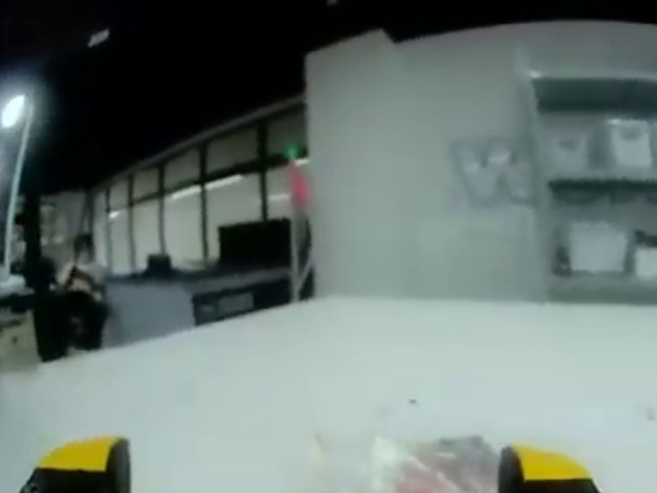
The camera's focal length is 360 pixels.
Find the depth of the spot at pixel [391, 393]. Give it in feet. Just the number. 1.2
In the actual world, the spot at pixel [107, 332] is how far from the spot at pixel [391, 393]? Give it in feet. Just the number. 9.3
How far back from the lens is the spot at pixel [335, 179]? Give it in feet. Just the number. 9.3
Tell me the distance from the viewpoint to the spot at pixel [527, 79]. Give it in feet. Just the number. 5.4
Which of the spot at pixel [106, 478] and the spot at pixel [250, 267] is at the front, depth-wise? spot at pixel [106, 478]
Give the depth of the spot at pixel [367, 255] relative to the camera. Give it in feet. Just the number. 9.1
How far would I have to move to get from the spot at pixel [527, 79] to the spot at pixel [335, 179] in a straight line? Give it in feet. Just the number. 5.4
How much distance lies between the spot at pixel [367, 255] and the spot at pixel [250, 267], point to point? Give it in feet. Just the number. 2.9
